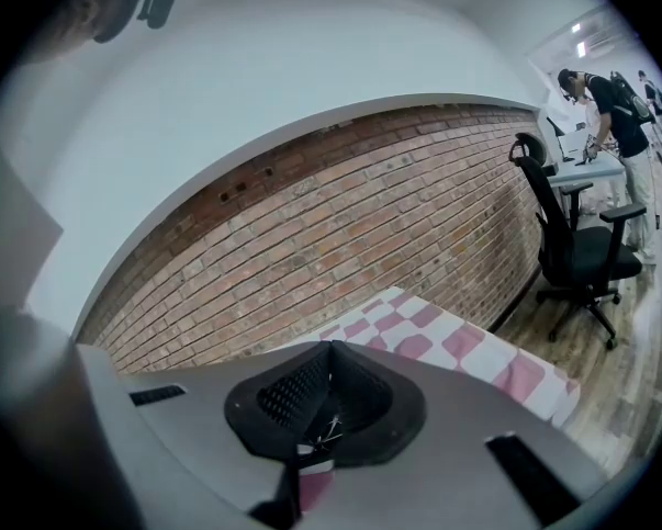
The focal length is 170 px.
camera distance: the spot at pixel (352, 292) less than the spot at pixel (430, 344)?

Nope.

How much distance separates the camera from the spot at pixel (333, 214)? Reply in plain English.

About 60 centimeters from the camera.

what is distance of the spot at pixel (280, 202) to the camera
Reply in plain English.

Approximately 58 centimeters.

